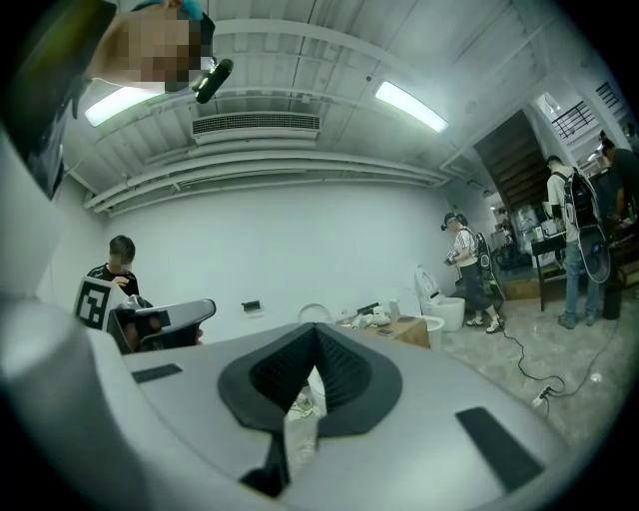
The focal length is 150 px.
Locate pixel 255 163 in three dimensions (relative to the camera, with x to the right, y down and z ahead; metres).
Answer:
(-0.686, -0.961, 1.439)

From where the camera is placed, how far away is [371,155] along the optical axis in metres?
2.136

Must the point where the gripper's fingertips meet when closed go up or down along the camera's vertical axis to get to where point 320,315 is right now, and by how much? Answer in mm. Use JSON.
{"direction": "down", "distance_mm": 574}

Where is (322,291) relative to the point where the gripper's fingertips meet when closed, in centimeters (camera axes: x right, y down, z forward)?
(6.3, 41.6, 159.4)

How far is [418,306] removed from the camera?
5.597ft

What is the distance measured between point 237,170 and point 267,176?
0.451 metres

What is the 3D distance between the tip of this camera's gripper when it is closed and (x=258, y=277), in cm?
156.7

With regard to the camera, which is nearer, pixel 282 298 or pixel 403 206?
pixel 282 298

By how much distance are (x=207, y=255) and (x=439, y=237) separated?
402.4 centimetres

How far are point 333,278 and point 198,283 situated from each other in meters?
1.511

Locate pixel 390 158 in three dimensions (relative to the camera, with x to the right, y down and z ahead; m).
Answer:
(1.280, -1.640, 2.259)

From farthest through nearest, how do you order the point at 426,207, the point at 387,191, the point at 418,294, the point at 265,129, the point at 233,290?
the point at 426,207 > the point at 387,191 > the point at 418,294 > the point at 233,290 > the point at 265,129

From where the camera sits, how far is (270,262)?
159.7 centimetres

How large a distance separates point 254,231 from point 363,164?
1.729 m

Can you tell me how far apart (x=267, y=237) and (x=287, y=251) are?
0.276 m

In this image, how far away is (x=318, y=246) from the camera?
1811mm

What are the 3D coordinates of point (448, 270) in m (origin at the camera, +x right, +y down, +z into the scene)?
(2.758, 0.417, 2.589)

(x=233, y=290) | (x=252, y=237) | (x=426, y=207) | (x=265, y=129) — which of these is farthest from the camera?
(x=426, y=207)

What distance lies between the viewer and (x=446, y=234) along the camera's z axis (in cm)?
285.1

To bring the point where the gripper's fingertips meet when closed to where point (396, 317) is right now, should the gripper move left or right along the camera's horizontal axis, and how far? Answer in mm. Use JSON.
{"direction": "right", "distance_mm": 793}

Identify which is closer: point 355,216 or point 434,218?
point 355,216

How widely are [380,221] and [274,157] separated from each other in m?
1.737

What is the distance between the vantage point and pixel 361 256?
1.964 m

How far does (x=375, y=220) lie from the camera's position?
2.198 metres

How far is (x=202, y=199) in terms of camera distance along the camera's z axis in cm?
149.9

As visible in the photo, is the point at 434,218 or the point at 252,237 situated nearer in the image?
the point at 252,237

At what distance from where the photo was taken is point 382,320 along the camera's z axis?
1256mm
